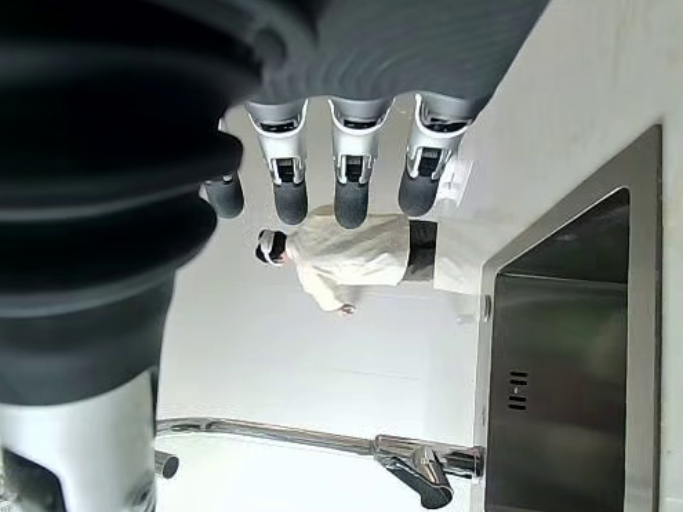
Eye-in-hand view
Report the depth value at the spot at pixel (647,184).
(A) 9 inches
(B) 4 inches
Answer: (A) 9 inches
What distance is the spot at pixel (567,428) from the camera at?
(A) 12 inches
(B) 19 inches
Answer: (B) 19 inches
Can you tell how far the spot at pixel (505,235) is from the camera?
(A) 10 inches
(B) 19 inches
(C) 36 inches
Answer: (B) 19 inches
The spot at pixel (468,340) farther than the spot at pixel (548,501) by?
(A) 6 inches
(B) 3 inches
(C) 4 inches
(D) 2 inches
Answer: (A) 6 inches
